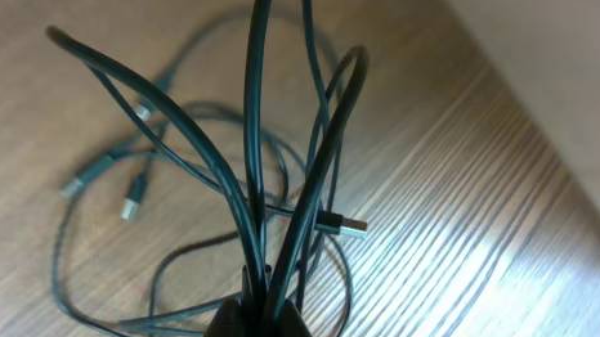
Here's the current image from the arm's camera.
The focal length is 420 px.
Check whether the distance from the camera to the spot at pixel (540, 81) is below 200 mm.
no
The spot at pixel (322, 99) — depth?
337 mm
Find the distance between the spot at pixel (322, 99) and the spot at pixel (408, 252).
146 mm
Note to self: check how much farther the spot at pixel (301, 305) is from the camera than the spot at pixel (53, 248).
63 mm
